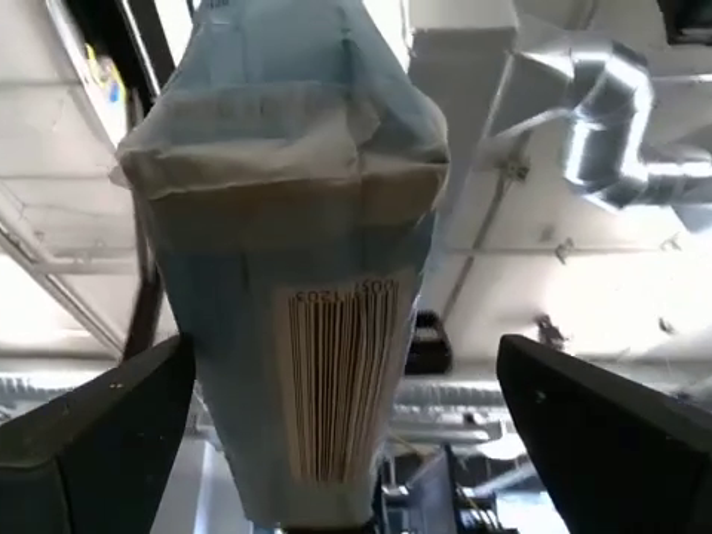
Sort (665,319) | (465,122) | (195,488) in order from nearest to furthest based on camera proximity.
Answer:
(465,122), (665,319), (195,488)

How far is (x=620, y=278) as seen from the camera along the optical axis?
3603 millimetres

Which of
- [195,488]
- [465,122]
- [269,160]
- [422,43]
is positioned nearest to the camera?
[269,160]

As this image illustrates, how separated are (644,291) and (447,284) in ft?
4.650

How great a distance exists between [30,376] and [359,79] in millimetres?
5224

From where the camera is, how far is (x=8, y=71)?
217.3 cm

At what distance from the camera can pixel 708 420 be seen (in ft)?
0.234

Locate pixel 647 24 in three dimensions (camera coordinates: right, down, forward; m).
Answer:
(1.121, -0.941, 1.988)

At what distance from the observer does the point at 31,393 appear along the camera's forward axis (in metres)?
4.289

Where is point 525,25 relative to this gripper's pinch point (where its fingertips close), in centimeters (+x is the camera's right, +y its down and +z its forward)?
(59.5, -87.3, 166.0)

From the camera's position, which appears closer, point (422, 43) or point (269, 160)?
point (269, 160)

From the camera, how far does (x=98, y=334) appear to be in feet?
12.410

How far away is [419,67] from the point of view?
1722 mm

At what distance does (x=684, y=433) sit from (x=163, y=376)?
79mm

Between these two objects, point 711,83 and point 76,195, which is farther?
point 76,195

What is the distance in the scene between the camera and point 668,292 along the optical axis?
12.233 feet

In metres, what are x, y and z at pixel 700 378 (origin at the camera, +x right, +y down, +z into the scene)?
(2.852, 0.934, 4.295)

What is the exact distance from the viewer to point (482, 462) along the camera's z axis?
494.2 centimetres

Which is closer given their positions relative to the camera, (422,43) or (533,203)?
(422,43)

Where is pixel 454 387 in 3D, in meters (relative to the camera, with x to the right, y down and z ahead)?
(0.867, 1.085, 4.419)

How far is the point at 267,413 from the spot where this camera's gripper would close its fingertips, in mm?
31

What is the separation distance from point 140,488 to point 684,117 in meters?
2.862

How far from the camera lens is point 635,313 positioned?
3965 mm

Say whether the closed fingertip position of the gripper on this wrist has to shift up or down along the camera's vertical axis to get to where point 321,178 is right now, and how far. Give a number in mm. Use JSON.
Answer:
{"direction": "up", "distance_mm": 35}

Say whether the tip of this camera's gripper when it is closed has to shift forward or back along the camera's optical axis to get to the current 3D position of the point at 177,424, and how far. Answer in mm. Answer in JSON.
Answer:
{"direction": "back", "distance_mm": 19}

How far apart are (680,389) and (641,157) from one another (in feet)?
9.579

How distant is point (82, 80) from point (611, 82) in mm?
2280
